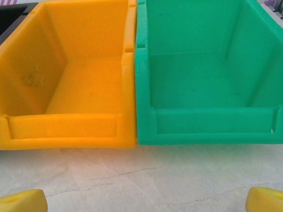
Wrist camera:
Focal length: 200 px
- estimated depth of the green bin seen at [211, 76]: 249 mm
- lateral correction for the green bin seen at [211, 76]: right
